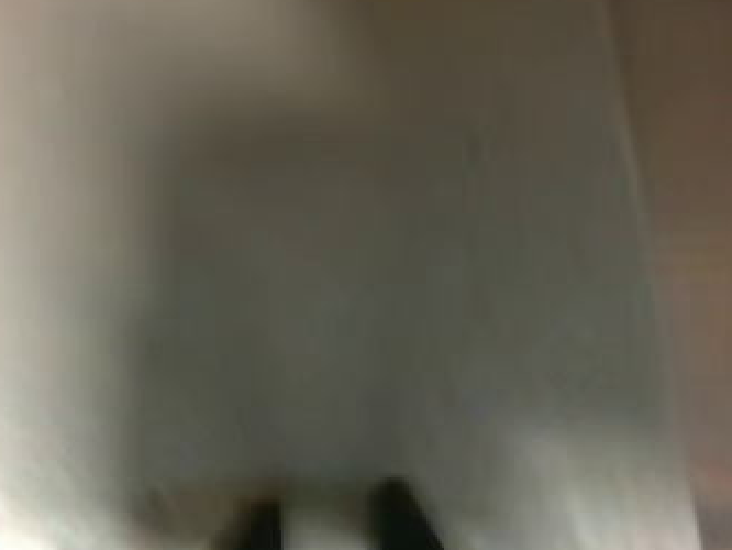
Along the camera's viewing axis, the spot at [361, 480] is 19 cm out.
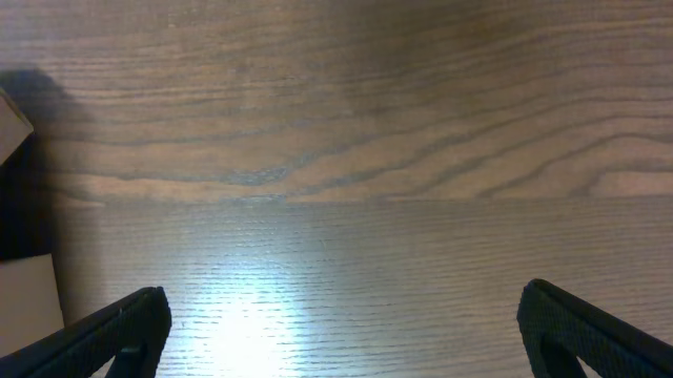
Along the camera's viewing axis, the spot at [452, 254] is 25 cm out.
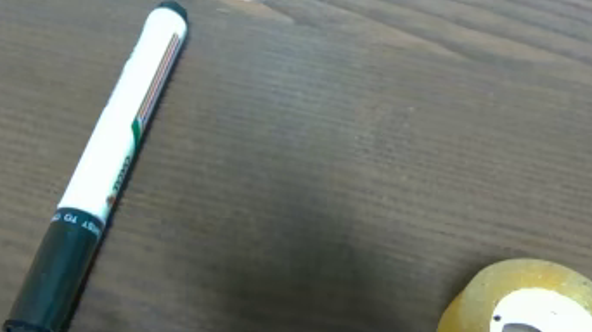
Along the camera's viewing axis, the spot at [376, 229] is 19 cm out.
